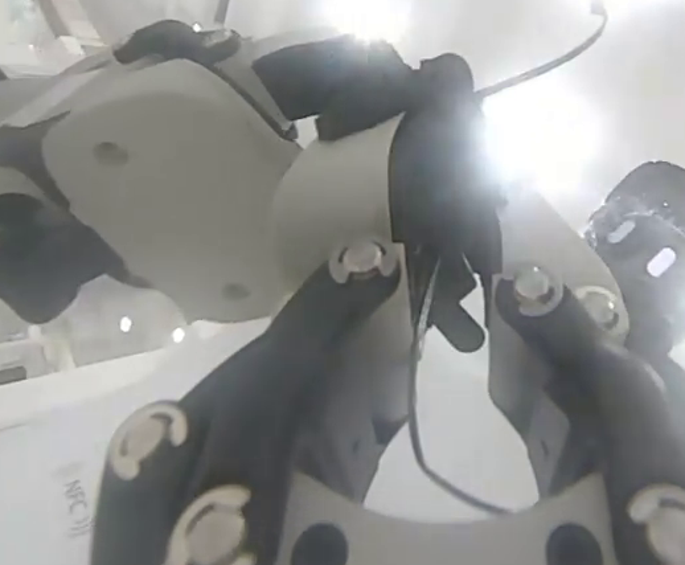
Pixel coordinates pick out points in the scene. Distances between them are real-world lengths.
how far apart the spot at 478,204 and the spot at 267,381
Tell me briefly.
About 0.05m apart.

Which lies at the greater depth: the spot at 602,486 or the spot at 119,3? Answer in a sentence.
My answer is the spot at 119,3.

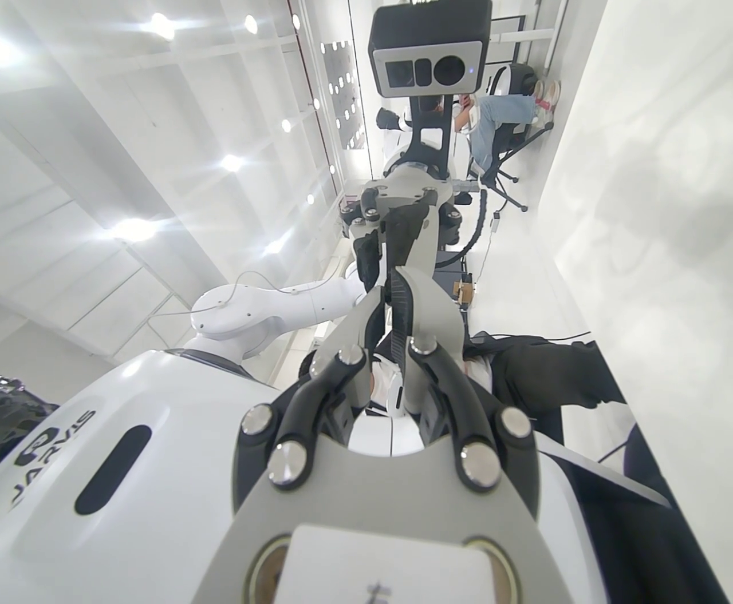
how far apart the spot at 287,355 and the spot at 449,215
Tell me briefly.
About 4.82m apart.

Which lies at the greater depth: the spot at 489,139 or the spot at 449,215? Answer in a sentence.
My answer is the spot at 489,139.

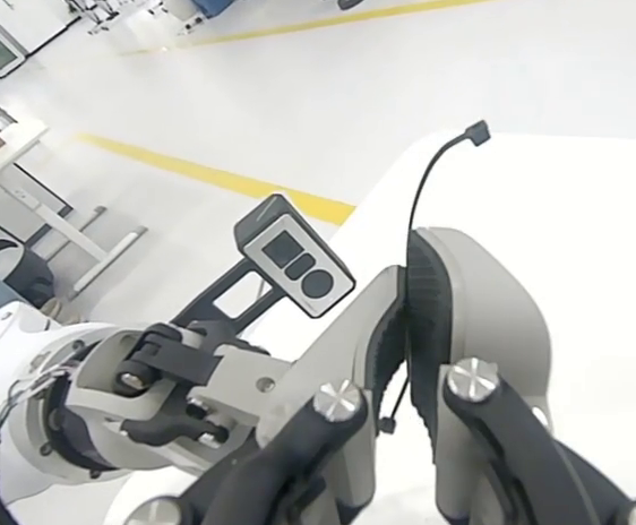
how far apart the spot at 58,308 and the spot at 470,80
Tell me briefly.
About 2.29m apart.

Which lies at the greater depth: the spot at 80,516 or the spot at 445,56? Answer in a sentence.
My answer is the spot at 445,56.

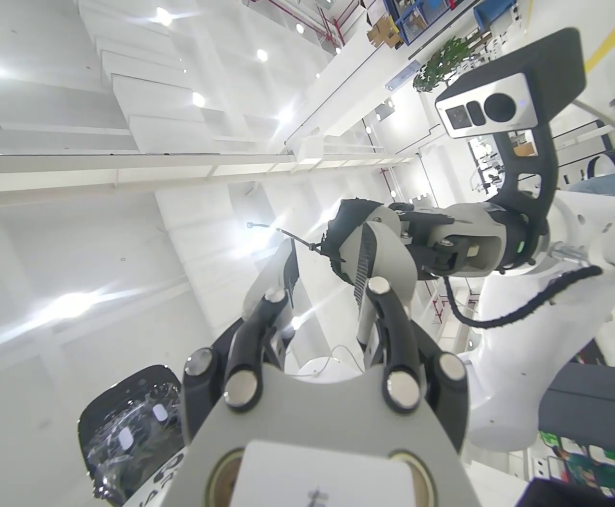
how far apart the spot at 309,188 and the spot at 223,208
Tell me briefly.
About 2.57m apart.

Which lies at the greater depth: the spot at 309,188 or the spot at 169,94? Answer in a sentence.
My answer is the spot at 309,188.

